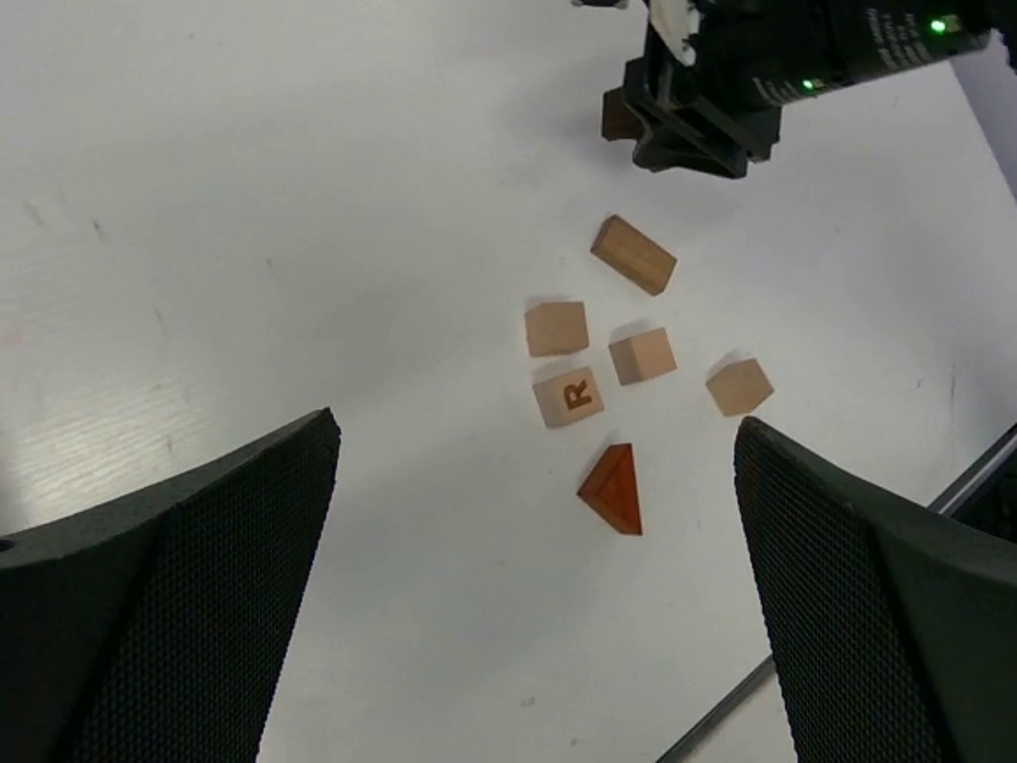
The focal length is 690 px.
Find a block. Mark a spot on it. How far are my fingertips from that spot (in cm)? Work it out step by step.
Where the fingertips would meet: pixel (532, 427), depth ≈ 14.9 cm
Block: pixel (622, 245), depth ≈ 48.5 cm
Forward = object depth - fingertip depth = 48.5 - 14.9 = 33.6 cm
Right of the fingertips ≈ 5.0 cm
Down from the fingertips ≈ -8.8 cm
Straight-line distance = sqrt(forward^2 + right^2 + down^2) = sqrt(33.6^2 + 5.0^2 + (-8.8)^2) = 35.1 cm
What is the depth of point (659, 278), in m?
0.493
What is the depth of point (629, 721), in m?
0.435
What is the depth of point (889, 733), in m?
0.078
